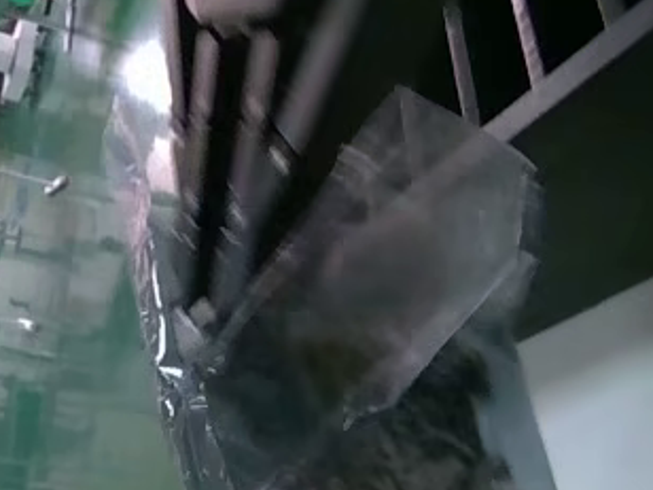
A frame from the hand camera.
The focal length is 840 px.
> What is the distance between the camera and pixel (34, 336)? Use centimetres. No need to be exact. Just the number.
509
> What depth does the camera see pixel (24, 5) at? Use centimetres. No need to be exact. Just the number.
587
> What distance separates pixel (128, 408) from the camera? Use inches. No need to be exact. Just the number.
132
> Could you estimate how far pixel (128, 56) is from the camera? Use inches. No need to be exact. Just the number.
177
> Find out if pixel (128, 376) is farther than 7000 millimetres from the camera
no
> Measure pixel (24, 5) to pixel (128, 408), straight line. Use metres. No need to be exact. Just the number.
3.76
